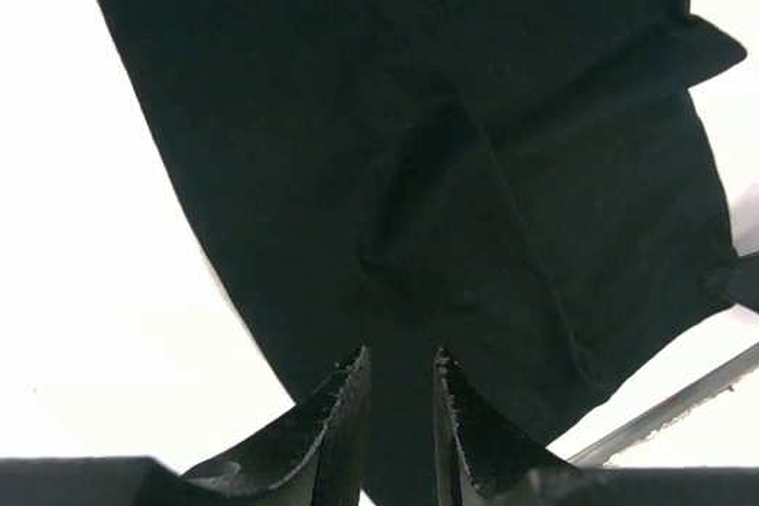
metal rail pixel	[678, 406]
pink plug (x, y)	Not visible.
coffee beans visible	N.
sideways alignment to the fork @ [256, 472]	Not in this picture.
